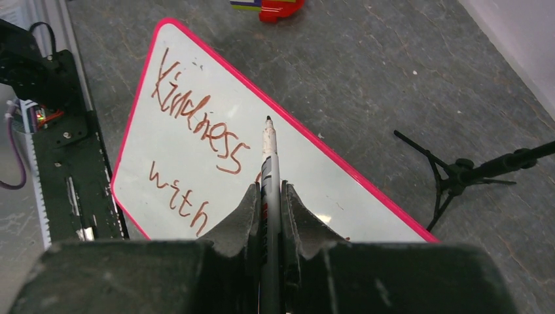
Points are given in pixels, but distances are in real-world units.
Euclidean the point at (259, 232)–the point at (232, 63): 487 millimeters
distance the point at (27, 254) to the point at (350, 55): 637 millimeters
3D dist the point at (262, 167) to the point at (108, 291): 127 millimeters
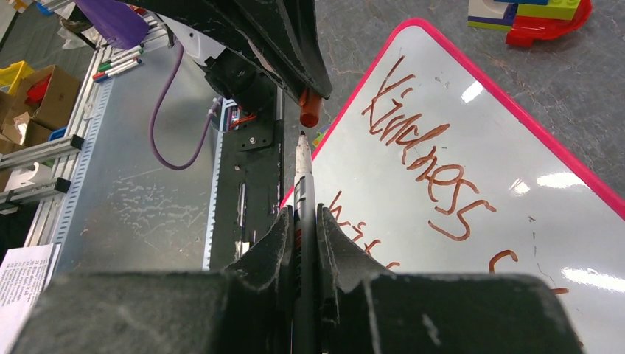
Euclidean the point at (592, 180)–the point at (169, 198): 569 millimeters
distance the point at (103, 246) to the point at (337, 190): 484 millimeters
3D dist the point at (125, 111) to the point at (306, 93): 697 millimeters
